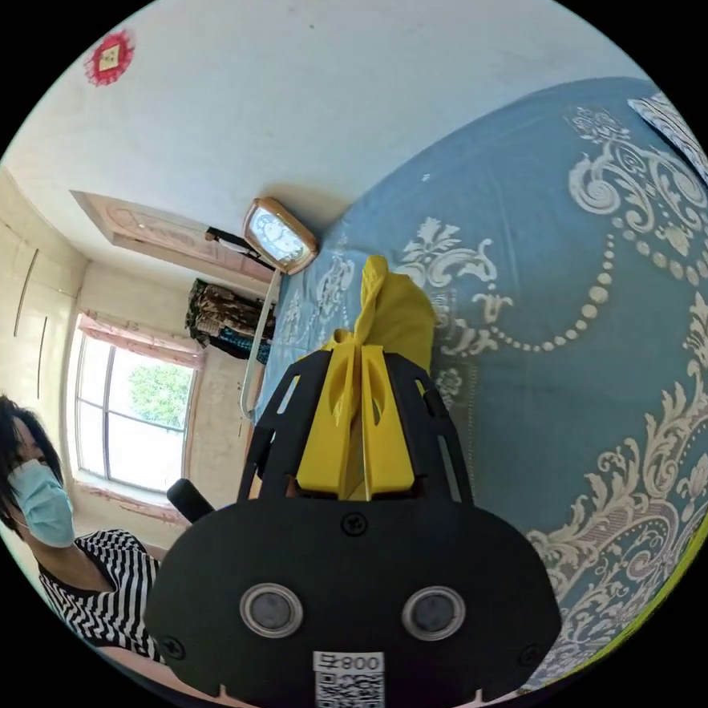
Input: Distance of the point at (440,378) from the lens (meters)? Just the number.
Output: 0.319
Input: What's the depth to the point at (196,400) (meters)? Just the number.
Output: 2.763
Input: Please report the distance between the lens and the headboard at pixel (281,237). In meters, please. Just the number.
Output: 0.978
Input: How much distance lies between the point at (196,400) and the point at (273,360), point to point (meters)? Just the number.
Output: 2.563
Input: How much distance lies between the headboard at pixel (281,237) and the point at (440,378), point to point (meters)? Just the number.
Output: 1.012
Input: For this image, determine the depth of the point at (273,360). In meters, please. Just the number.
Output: 1.120
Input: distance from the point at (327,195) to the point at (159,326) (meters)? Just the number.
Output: 3.083
